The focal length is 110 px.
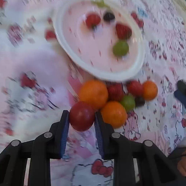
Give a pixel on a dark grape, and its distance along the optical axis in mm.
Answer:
(139, 101), 199 mm

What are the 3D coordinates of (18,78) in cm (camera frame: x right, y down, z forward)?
(-9.6, -1.7, 11.7)

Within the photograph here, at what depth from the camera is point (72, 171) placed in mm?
131

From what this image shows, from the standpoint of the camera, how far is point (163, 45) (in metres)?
0.28

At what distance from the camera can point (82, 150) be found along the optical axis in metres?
0.14

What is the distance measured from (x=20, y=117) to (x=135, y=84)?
20.2 centimetres

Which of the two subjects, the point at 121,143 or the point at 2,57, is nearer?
the point at 121,143

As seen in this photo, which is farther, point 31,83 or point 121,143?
point 31,83

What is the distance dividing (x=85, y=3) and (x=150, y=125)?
302 millimetres

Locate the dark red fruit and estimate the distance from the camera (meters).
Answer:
[81,115], 0.109 meters

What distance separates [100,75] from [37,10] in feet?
0.53

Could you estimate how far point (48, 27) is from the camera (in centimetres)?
14.5

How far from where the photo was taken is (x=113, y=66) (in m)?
0.20

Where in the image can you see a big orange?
(93, 94)

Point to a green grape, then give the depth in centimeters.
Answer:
[128, 103], 18.3 centimeters

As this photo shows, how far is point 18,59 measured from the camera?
11.6cm

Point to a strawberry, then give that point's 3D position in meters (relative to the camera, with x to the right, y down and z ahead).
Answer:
(114, 91), at (0.034, -0.002, 0.170)

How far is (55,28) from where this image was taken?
13.4cm

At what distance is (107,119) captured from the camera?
15.3 cm

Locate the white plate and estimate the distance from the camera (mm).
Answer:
[98, 72], 166 mm

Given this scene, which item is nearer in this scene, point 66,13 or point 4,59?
point 4,59

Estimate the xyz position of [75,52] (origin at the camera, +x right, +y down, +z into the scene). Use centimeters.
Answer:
(-2.8, -6.5, 16.5)

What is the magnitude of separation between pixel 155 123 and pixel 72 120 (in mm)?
206
